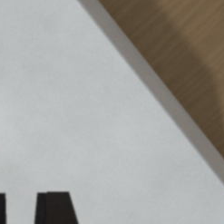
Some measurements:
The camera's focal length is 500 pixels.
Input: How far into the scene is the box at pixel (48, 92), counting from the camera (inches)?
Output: 9.3in
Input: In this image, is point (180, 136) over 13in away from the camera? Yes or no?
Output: No
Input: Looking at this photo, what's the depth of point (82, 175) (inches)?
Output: 9.6in
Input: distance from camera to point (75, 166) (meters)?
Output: 0.243m
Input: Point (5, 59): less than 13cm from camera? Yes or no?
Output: No
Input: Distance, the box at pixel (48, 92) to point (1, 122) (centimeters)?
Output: 2.9cm
